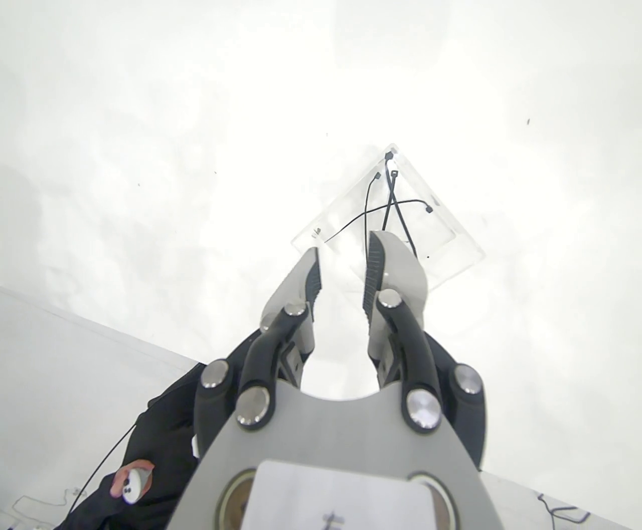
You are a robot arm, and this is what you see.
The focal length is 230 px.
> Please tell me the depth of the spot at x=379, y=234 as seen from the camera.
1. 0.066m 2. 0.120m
2. 0.120m
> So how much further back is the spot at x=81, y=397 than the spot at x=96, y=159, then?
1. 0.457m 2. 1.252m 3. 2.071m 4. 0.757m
2. 1.252m
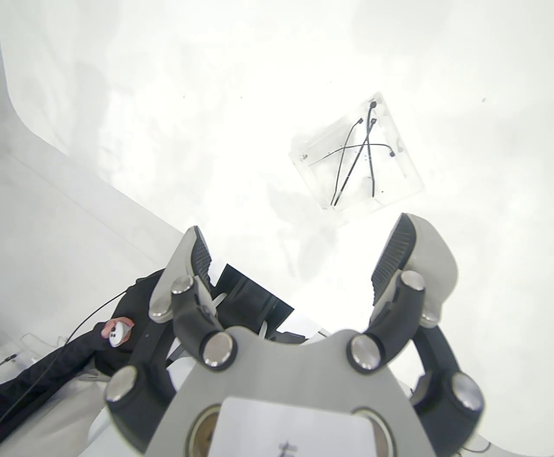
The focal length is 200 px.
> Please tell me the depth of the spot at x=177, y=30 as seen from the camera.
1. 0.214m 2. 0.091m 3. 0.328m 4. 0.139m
1. 0.214m
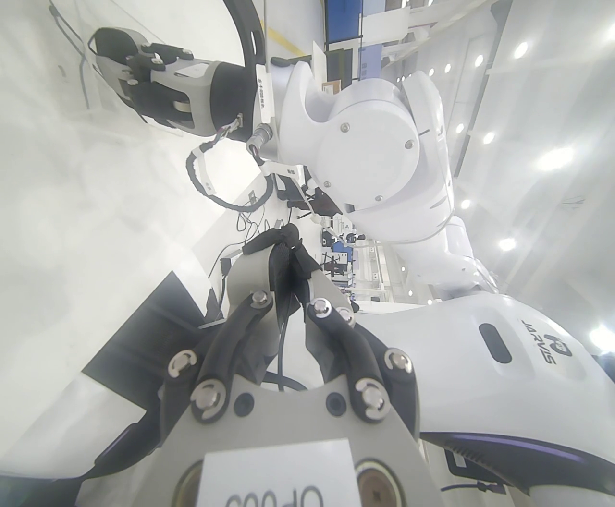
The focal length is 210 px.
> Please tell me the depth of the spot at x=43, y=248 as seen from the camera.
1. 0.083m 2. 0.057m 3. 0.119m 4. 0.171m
4. 0.171m
